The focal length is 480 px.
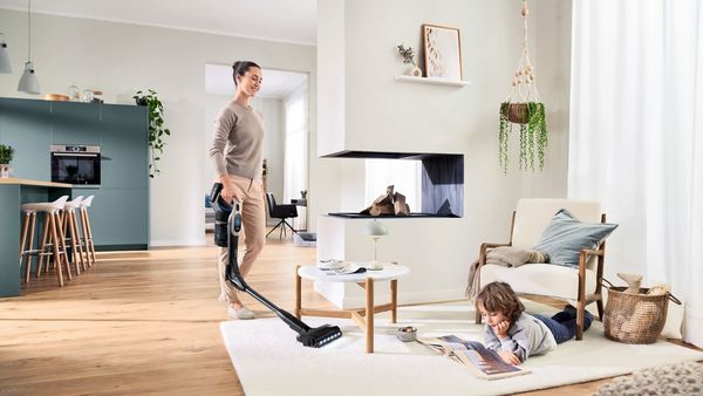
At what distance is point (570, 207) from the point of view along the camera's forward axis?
313 centimetres

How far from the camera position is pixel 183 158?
712 centimetres

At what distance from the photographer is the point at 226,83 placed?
1013cm

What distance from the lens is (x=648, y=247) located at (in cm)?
305

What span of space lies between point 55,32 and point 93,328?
5.33 meters

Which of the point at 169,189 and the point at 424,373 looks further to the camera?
the point at 169,189

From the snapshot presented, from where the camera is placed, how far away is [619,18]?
3.31m

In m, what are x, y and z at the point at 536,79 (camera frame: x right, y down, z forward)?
(1.56, -1.01, 4.07)

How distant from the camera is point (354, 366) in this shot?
7.29ft

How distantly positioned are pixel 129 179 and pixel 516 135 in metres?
4.97

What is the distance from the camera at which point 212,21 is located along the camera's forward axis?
22.4 feet

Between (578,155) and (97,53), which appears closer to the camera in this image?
(578,155)

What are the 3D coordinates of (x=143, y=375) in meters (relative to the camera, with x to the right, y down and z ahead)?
(-0.92, 0.79, 2.13)

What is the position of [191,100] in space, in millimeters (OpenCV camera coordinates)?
(-2380, -1456, 7156)

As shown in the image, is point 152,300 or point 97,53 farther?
point 97,53

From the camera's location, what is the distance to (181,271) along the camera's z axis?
482cm

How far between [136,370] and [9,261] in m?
2.14

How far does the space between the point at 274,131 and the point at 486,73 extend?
8.19 m

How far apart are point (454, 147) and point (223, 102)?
28.2 ft

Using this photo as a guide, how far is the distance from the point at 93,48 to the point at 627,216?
6787 millimetres

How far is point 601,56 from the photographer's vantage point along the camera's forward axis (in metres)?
3.44

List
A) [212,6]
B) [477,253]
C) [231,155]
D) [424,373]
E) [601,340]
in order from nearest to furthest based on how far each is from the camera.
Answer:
[424,373], [601,340], [231,155], [477,253], [212,6]

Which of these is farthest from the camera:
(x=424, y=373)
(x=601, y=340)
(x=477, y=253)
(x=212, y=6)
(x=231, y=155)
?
(x=212, y=6)
